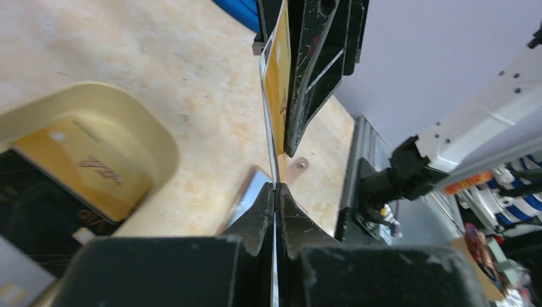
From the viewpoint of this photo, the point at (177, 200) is 26 centimetres away.
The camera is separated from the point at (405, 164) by 47 centimetres.
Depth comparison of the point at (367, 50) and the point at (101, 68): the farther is the point at (367, 50).
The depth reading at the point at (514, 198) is 122 centimetres.
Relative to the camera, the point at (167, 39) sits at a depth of 37 centimetres.
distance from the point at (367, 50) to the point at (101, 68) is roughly 62 centimetres
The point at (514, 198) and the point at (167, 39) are 152 centimetres apart.
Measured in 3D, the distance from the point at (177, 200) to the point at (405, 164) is 38 centimetres.
